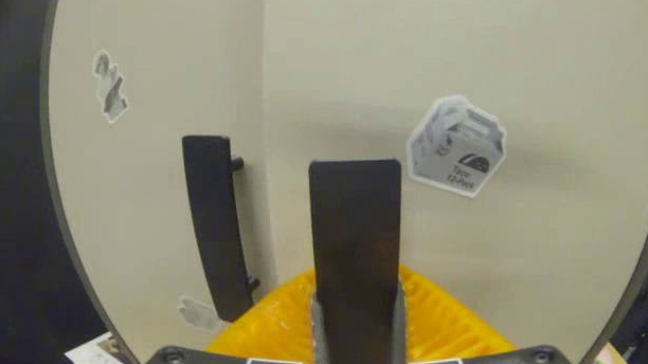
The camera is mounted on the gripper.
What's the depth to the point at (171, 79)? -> Depth: 21 cm.
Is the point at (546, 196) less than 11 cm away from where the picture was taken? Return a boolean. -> false
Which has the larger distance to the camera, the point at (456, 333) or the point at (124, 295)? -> The point at (124, 295) is the more distant one.
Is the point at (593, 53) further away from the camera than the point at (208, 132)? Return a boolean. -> false
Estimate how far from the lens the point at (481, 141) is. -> Its depth is about 17 cm.
